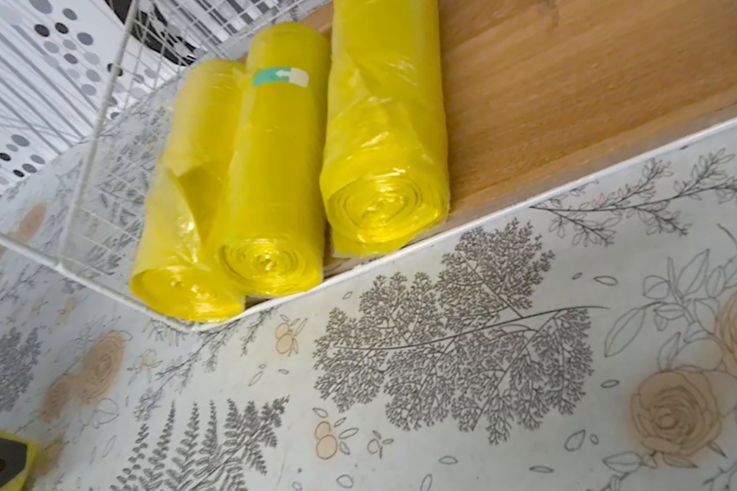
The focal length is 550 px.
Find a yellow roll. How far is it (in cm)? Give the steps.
Position in the image: (386, 147)
Edge pixels: (327, 104), (442, 99)
Apparent size = sqrt((442 - 327)^2 + (104 - 99)^2) = 115 px
True size: about 4.9 cm
Distance = focal length * true size / apparent size = 550 * 4.9 / 115 = 23.4 cm
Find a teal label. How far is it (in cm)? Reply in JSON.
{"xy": [271, 76], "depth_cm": 27.7}
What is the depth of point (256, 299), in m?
0.297
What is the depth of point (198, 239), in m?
0.251
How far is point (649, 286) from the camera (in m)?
0.199
